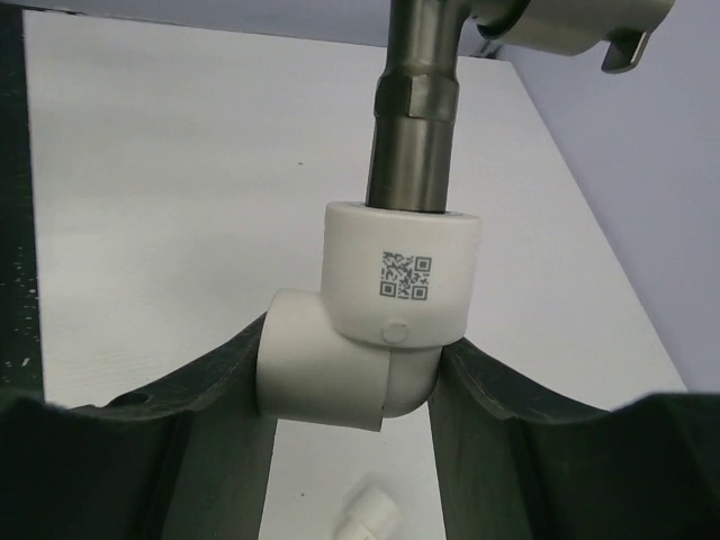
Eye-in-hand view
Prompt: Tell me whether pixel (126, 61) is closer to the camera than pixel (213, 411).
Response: no

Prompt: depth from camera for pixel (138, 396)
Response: 7.7 cm

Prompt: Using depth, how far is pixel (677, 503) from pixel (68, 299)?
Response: 42.2 cm

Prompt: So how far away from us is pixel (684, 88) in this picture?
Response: 53.9 cm

